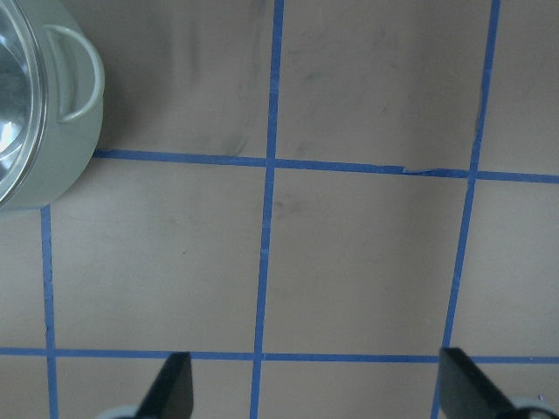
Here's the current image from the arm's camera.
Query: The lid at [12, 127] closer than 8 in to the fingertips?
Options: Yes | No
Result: No
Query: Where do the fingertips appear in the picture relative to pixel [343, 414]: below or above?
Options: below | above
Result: above
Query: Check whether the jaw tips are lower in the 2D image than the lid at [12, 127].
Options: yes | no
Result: yes
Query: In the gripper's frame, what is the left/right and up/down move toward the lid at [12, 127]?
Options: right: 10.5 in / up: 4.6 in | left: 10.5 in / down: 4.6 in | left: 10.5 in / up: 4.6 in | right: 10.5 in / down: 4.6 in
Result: left: 10.5 in / up: 4.6 in
